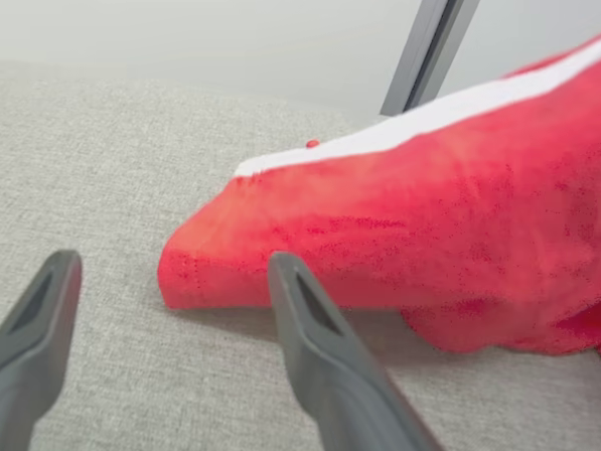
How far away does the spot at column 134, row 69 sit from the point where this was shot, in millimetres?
About 681 millimetres.
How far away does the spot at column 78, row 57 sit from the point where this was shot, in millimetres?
About 668 millimetres.
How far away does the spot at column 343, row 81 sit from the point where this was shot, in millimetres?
About 709 millimetres.
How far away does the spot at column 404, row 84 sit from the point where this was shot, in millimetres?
About 717 millimetres.
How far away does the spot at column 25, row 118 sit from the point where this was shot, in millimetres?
About 299 millimetres.
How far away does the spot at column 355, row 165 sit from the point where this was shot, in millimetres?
About 176 millimetres.
